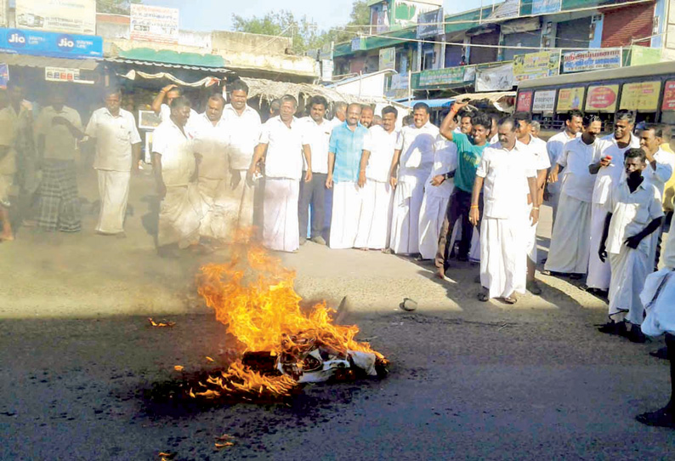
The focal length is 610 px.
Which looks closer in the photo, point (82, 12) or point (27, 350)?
point (27, 350)

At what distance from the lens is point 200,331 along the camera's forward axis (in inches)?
201

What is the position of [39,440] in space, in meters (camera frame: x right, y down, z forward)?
(-1.55, 1.09, 3.18)

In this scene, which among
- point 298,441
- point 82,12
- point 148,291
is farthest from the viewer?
point 82,12

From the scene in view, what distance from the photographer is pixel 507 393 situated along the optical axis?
4.12 meters

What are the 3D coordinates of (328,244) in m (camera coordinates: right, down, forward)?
(-0.13, 0.21, 9.06)

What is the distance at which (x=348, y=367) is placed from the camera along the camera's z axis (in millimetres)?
4172

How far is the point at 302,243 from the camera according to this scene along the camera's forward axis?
9.02 m

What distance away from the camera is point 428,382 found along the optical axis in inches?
167

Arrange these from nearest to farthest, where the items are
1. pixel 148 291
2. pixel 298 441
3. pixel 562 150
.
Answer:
1. pixel 298 441
2. pixel 148 291
3. pixel 562 150

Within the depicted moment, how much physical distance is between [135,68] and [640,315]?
1555cm

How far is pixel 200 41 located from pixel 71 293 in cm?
2081

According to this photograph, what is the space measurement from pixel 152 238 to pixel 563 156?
553 cm

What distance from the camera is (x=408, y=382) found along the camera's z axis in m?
4.24

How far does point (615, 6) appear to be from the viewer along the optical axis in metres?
22.8

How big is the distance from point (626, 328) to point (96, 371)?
449cm

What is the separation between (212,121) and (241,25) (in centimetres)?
4750

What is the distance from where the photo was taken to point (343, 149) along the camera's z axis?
28.4ft

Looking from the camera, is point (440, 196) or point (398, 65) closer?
point (440, 196)

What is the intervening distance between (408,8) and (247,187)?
37.1m

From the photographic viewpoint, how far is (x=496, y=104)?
24828 mm

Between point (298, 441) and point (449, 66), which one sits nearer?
point (298, 441)

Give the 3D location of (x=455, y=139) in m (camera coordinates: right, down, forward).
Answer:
(1.48, -1.15, 7.69)
